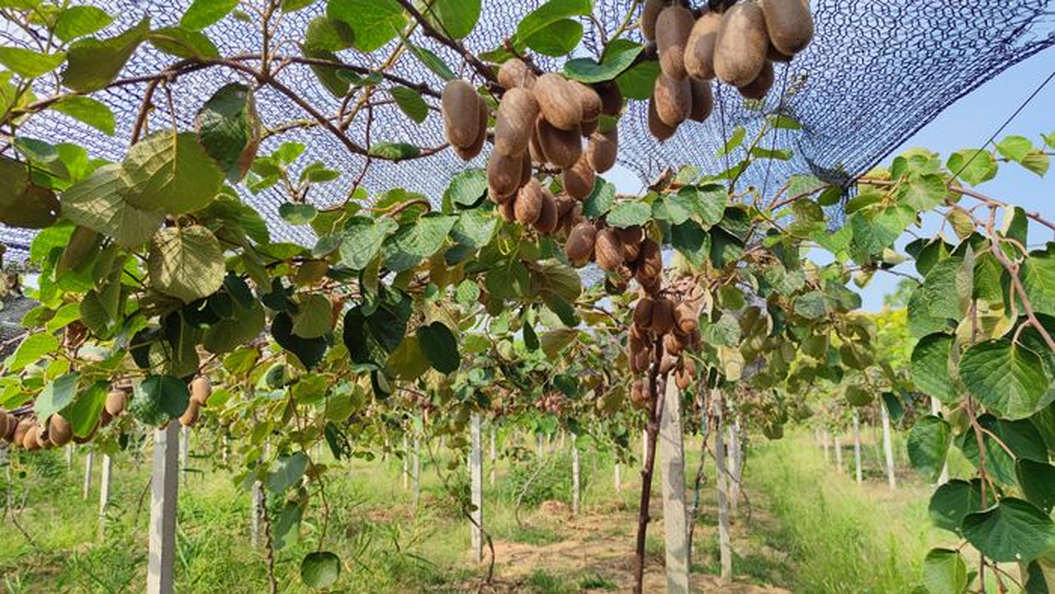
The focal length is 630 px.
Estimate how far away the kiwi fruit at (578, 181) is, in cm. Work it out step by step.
Edge pixels: (565, 192), (593, 170)
Physical span ≈ 3.2 cm
Span in the image = √((593 - 565)² + (192 - 170)²) = 36 px
Distance from the camera = focal length × physical span / span in the image = 630 × 3.2 / 36 = 56.0 cm
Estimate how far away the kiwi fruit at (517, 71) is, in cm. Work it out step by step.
Edge pixels: (496, 74), (537, 74)
Physical span ≈ 3.4 cm
Span in the image = 537 - 496 = 41 px
Distance from the camera = focal length × physical span / span in the image = 630 × 3.4 / 41 = 52.2 cm
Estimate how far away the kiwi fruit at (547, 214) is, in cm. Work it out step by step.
Edge pixels: (550, 191), (540, 233)
Physical span ≈ 4.2 cm
Span in the image = √((550 - 540)² + (233 - 191)²) = 43 px
Distance from the camera = focal length × physical span / span in the image = 630 × 4.2 / 43 = 61.5 cm
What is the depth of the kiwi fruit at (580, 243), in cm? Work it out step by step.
Edge pixels: (584, 221), (576, 265)
Physical span ≈ 5.4 cm
Span in the image = √((584 - 576)² + (265 - 221)²) = 45 px
Distance from the camera = focal length × physical span / span in the image = 630 × 5.4 / 45 = 75.6 cm
